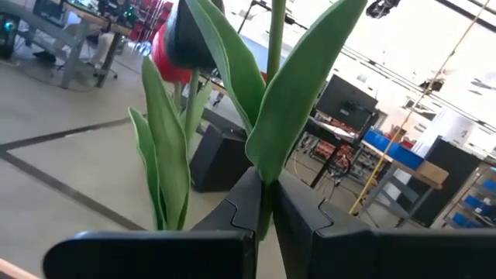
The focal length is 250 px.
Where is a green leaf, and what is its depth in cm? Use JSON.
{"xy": [231, 54], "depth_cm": 9.8}
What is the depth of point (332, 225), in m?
0.060
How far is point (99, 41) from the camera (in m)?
2.956
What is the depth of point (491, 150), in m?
4.396
